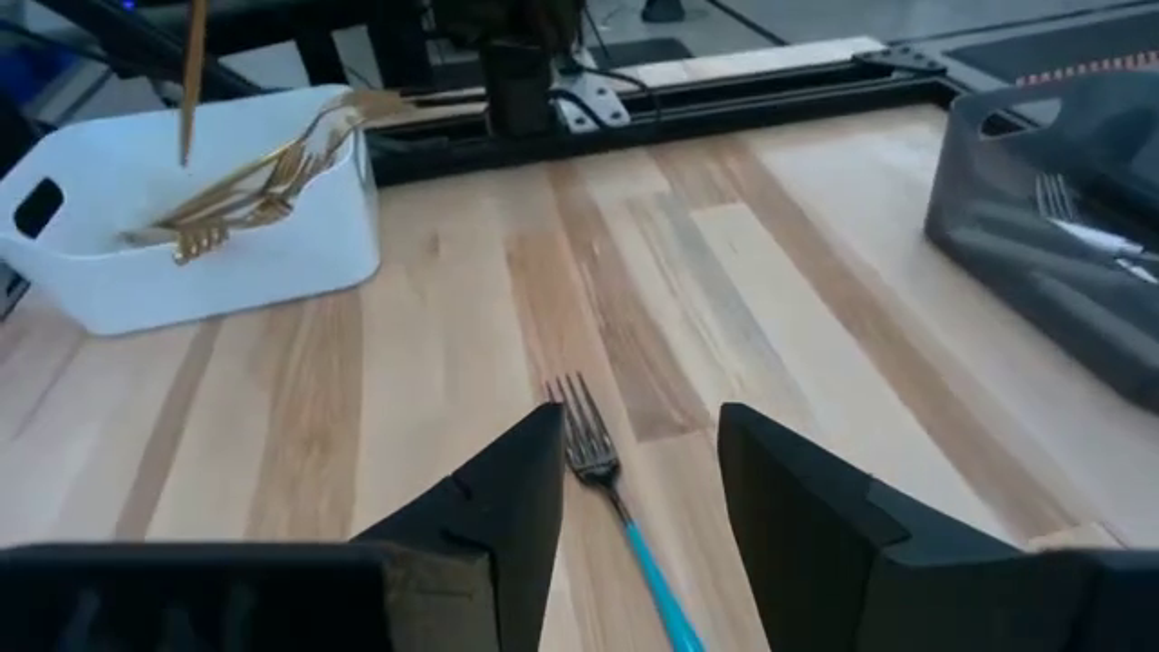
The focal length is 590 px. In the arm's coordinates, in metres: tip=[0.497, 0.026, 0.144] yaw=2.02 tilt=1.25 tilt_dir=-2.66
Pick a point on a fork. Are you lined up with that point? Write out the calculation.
Fork: at (616, 498)
Spot straight below the gripper: below the picture
Error right in the picture ≈ -0.009 m
Error up in the picture ≈ 0.076 m
Picture right, in the arm's axes = (cos(yaw), sin(yaw)) = (cos(2.02), sin(2.02)) = (-0.434, 0.901)
Picture up, in the arm's axes = (-sin(yaw), cos(yaw)) = (-0.901, -0.434)
Move = error right × picture right + error up × picture up = -0.009 × (-0.434, 0.901) + 0.076 × (-0.901, -0.434) = (-0.065, -0.041) m
Target = tip + move = (0.497, 0.026) + (-0.065, -0.041) = (0.432, -0.015) m
Distance to move = √((-0.065)² + (-0.041)²) = 0.077 m
Lined up (within 0.02 m)? 0.077 ≥ 0.02, so no
